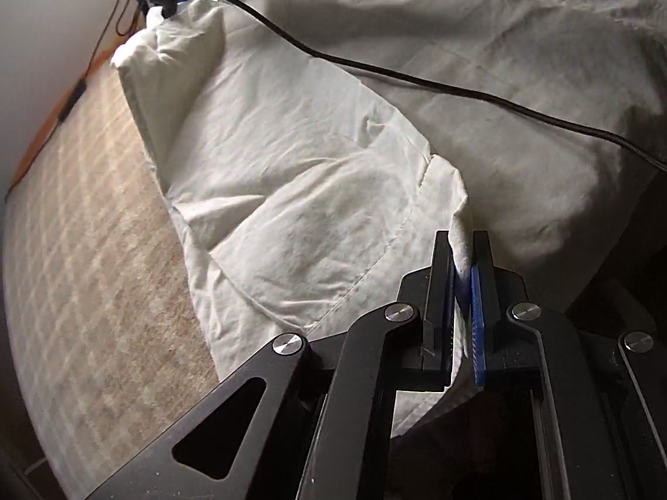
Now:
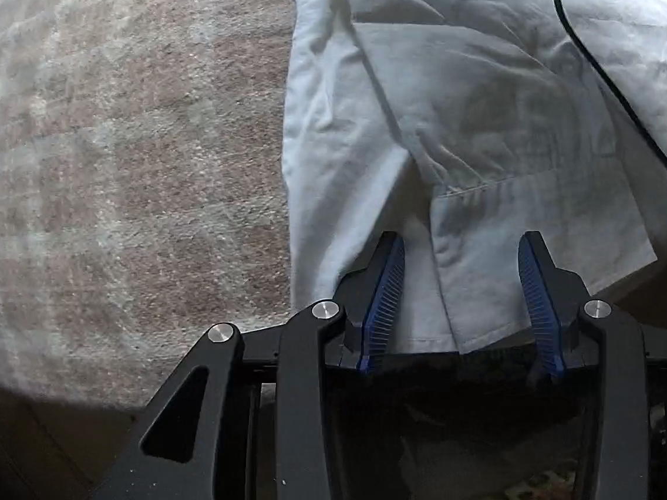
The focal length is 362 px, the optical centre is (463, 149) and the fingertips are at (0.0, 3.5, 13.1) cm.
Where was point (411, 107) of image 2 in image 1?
[251, 291]
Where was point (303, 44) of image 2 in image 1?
[191, 287]
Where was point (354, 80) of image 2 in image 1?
[227, 292]
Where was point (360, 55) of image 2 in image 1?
[222, 272]
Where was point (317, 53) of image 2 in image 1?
[202, 287]
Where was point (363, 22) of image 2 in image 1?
[212, 248]
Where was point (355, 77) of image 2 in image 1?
[226, 290]
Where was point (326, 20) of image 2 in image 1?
[198, 259]
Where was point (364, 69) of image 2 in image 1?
[227, 281]
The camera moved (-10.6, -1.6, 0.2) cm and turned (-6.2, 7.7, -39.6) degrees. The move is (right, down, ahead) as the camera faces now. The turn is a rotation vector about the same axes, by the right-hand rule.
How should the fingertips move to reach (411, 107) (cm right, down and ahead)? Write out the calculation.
Same point in image 1: (251, 291)
Lens distortion: too large to triangulate
Estimated depth ≈ 12.3 cm
Right of the camera = (x − centre x) × depth / focal length = (411 − 463) × 12.3 / 362 = -1.8 cm
Down from the camera = (y − centre y) × depth / focal length = (107 − 149) × 12.3 / 362 = -1.4 cm
Offset = (right, down, depth) − fingertips = (-1.8, -1.4, 12.3) − (0.0, 3.5, 13.1) = (-1.8, -4.9, -0.8) cm
Between the fingers? no
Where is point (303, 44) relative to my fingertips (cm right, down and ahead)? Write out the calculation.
Same point in image 1: (191, 287)
Lens distortion: too large to triangulate
Estimated depth ≈ 11.5 cm
Right of the camera ≈ -5.7 cm
Down from the camera ≈ -3.7 cm
Offset = (right, down, depth) − fingertips = (-5.7, -3.7, 11.5) − (0.0, 3.5, 13.1) = (-5.7, -7.2, -1.6) cm
Between the fingers? no
